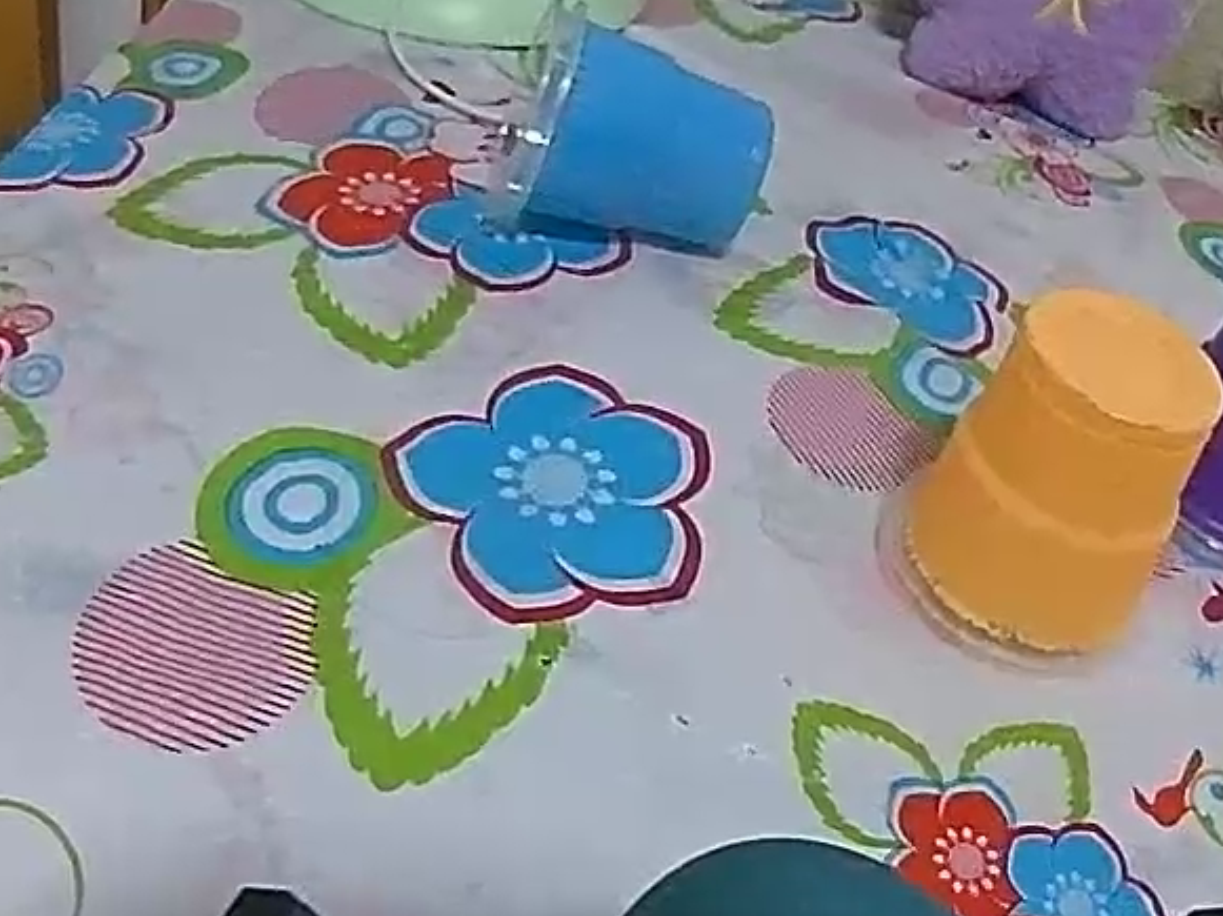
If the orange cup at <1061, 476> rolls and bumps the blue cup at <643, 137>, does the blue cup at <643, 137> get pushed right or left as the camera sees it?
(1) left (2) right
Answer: 1
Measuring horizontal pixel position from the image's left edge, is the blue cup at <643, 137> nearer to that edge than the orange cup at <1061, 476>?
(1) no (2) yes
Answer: 2
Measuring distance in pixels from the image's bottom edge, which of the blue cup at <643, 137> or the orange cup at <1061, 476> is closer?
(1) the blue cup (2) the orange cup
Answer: 2
